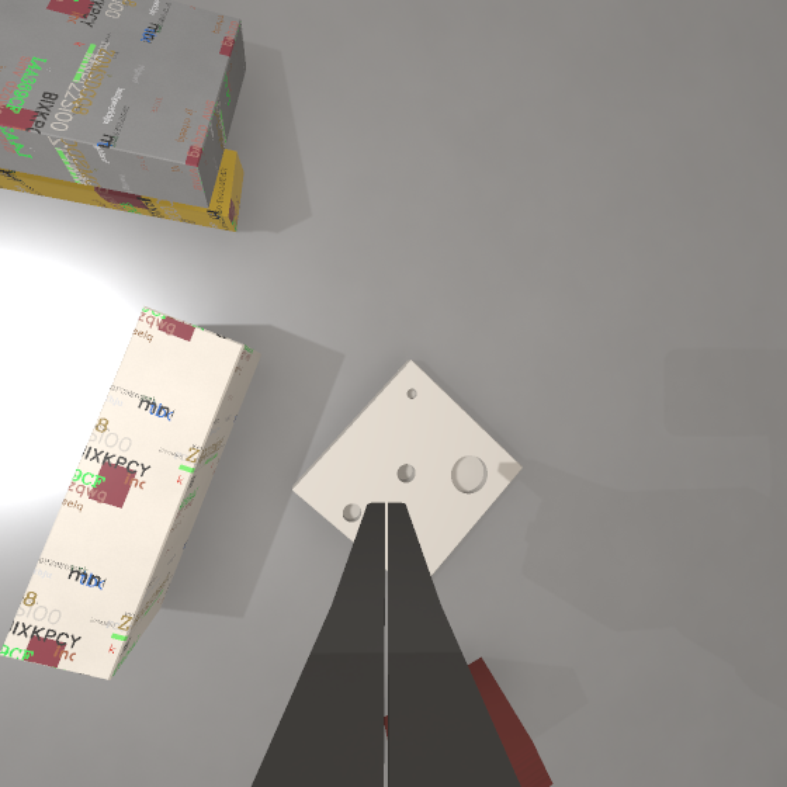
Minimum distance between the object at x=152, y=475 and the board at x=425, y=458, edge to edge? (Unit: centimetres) 4 cm
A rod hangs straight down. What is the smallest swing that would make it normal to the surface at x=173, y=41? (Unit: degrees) 21 deg
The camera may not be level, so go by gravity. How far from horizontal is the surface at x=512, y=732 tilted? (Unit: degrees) 90 deg
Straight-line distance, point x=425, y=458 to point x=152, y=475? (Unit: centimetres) 13 cm
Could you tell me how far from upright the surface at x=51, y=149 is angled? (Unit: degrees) 21 deg
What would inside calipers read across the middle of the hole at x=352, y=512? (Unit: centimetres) 1 cm
